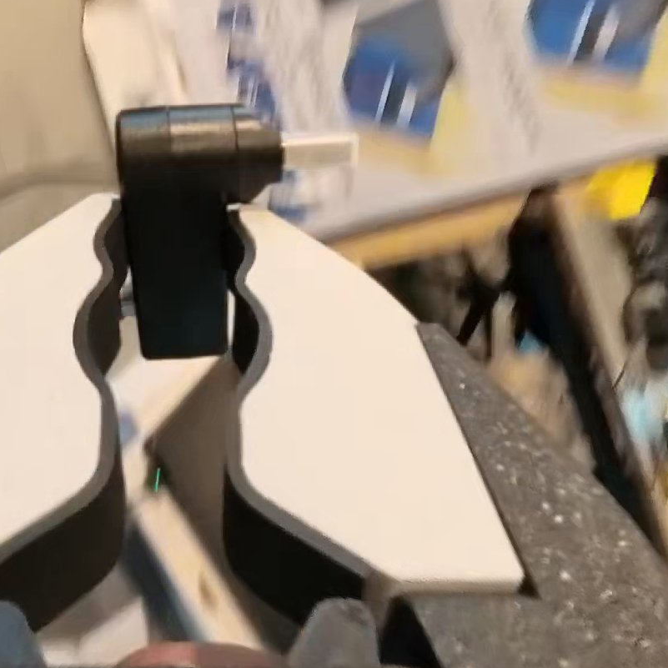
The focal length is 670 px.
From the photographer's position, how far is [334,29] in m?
0.457

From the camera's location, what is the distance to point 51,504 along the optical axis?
0.221 feet

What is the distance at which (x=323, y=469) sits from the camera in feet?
0.254

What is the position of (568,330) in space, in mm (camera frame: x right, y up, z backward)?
(590, 28, -2000)

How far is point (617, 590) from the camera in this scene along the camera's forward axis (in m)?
0.073

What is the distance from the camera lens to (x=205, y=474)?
0.513 metres

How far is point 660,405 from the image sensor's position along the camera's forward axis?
2225 millimetres

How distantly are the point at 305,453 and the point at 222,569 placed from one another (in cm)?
48.2

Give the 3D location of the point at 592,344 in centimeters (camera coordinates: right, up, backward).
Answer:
(61.8, -0.6, -191.2)

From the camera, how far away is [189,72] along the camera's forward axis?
1.593 feet

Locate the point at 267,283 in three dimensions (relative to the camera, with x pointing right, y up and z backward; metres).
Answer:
(-0.011, 0.008, -0.102)

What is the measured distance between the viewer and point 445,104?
0.455m

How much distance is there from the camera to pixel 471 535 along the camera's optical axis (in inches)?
2.94
